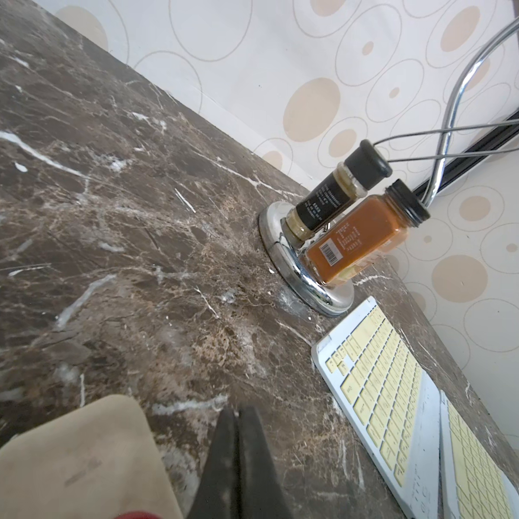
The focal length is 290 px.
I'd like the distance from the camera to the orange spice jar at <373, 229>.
Roughly 0.258 metres
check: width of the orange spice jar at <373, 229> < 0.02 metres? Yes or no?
No
